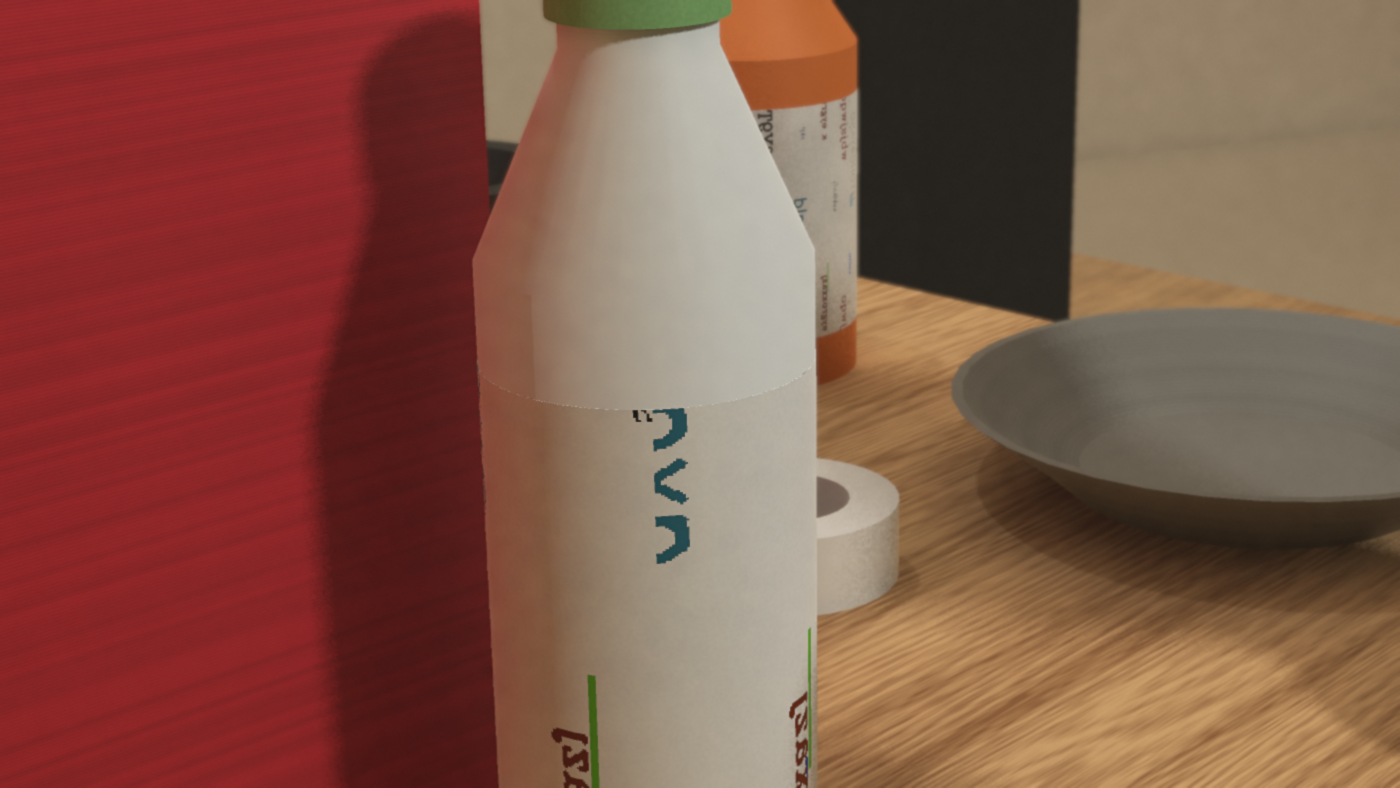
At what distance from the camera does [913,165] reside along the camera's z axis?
1.789 meters

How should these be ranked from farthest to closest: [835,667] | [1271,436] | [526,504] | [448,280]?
[1271,436], [835,667], [448,280], [526,504]

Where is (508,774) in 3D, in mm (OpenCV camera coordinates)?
(-33, 65, 406)

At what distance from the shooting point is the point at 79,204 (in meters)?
0.367

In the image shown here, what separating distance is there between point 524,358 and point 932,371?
0.354 m

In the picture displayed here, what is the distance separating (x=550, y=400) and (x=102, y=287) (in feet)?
0.239

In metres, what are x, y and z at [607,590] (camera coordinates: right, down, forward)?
(-0.015, 0.031, 0.379)

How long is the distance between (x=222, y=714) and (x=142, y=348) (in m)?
0.068

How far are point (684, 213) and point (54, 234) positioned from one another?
3.82 inches

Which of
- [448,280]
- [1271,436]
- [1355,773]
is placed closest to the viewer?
[448,280]

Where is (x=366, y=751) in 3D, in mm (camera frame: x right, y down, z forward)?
(-61, 65, 431)

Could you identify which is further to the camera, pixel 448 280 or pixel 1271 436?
pixel 1271 436

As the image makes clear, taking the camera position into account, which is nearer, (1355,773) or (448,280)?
(448,280)

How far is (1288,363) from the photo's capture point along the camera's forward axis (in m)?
0.670

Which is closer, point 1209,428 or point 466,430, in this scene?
point 466,430

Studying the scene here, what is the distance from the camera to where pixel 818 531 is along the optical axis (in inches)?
21.41

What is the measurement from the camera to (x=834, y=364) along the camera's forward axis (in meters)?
0.706

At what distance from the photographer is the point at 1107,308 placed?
2.652 metres

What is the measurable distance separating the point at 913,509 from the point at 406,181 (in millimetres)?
235

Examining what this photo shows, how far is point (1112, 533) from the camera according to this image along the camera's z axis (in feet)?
1.934

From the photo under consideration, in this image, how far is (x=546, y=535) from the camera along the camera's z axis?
0.381m

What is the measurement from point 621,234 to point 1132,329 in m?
0.343

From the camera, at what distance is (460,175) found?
41.6cm
